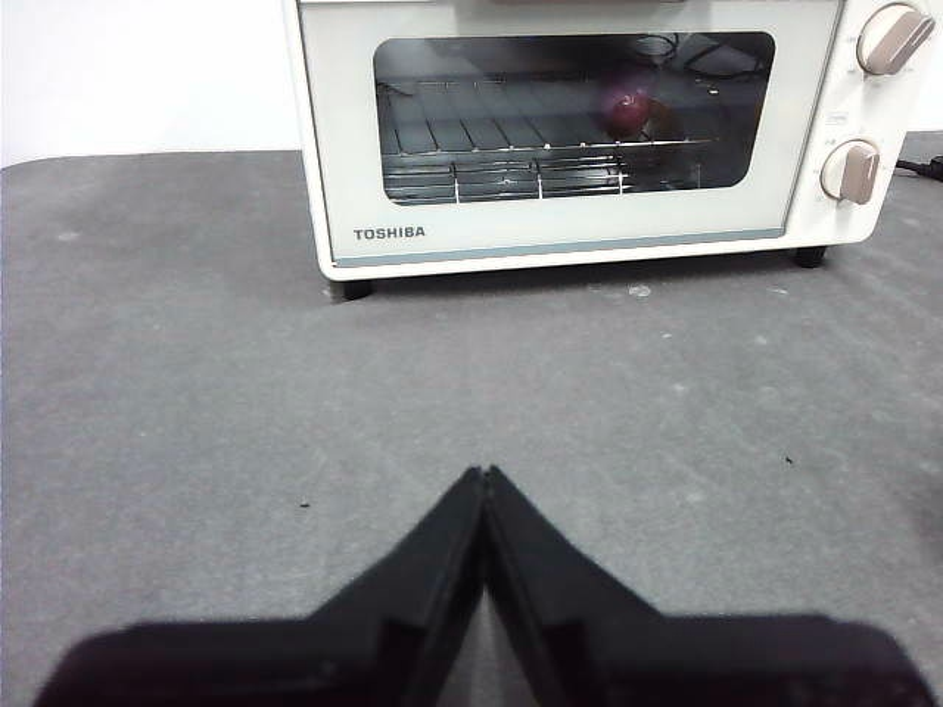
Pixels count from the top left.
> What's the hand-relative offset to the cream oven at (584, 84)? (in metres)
0.054 m right, 0.081 m up, 0.292 m forward.
